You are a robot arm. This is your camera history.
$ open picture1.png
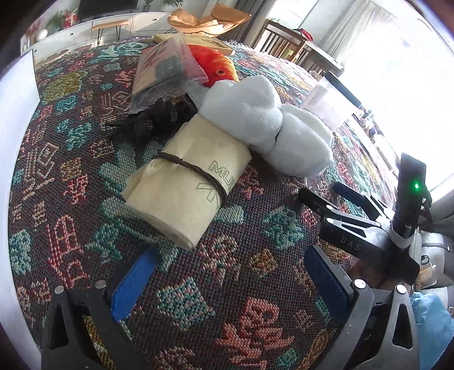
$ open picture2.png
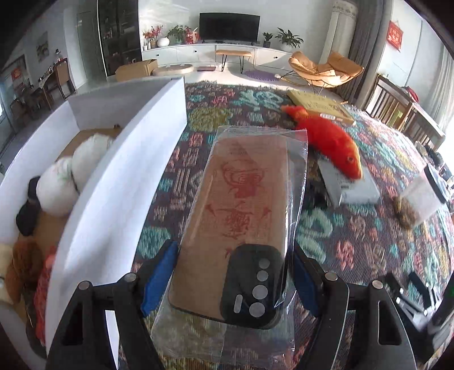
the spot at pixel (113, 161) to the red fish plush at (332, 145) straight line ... 0.292m
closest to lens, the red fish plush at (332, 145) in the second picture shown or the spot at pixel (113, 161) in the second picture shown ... the spot at pixel (113, 161) in the second picture shown
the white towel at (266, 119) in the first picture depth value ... 0.140m
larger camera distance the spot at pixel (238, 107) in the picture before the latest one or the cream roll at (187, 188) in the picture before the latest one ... the spot at pixel (238, 107) in the picture before the latest one
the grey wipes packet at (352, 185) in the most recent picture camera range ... 0.221m
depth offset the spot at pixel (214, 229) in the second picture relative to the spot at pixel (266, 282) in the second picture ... 0.023m
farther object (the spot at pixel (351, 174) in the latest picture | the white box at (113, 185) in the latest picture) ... the spot at pixel (351, 174) in the latest picture
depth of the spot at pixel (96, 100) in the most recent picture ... 0.230m
